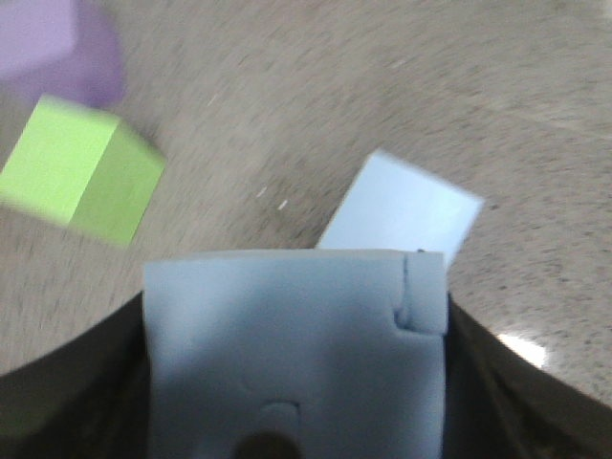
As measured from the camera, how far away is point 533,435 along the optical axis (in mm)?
70

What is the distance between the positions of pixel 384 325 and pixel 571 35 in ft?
0.975

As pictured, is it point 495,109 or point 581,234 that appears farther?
point 495,109

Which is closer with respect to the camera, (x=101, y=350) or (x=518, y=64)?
(x=101, y=350)

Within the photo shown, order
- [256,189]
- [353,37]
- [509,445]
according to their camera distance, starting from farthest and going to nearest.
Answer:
[353,37]
[256,189]
[509,445]

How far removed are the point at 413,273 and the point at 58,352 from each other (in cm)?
6.4

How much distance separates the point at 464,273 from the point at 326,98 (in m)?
0.148

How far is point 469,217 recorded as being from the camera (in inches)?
8.76

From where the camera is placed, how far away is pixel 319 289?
8.8 cm

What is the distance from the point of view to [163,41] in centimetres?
36.9

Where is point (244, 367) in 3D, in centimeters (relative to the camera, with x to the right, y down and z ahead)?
(-1.2, 3.0, 8.7)

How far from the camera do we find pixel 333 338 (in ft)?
0.288

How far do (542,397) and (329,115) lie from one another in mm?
267

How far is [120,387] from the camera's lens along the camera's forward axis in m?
0.083

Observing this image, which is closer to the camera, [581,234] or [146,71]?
[581,234]

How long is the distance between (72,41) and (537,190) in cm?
30.5

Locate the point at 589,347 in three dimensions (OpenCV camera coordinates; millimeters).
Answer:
(149, 73, 249)

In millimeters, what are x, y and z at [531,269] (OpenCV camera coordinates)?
(127, 34, 267)

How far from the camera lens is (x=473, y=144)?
0.295 m

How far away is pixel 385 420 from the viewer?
0.291 ft

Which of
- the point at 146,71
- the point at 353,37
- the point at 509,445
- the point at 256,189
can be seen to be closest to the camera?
the point at 509,445

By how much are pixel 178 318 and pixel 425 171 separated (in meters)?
0.234

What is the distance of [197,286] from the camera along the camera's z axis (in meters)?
0.089
